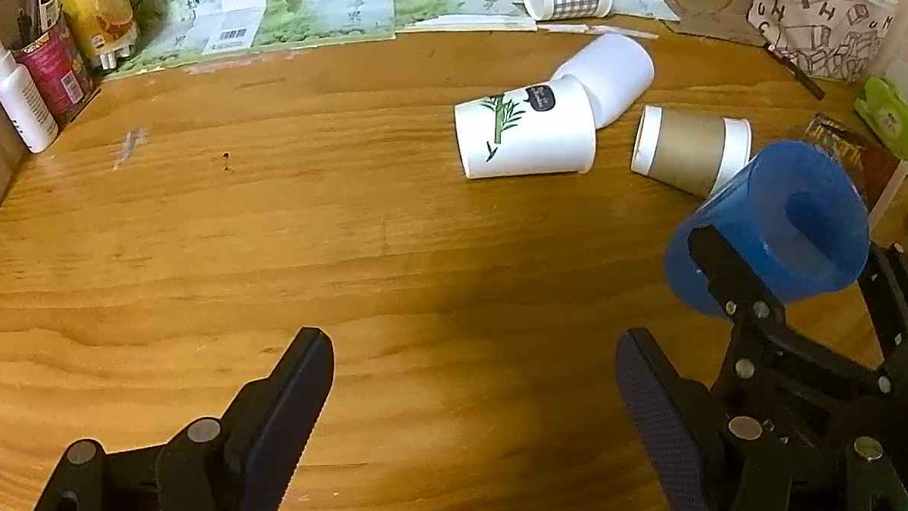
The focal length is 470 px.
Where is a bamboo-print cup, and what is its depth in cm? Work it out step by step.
Position in the image: (537, 129)
Edge pixels: (459, 144), (594, 121)
Size in pixels = √((594 - 459)² + (144 - 121)²) = 137 px
Actual size ≈ 8.9 cm
Depth = focal length · actual size / size in pixels = 470 · 8.9 / 137 = 30.5 cm
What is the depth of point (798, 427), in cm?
10.4
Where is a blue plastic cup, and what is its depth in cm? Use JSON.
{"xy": [794, 214], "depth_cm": 16.0}
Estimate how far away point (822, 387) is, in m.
0.108
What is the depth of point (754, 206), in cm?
14.9
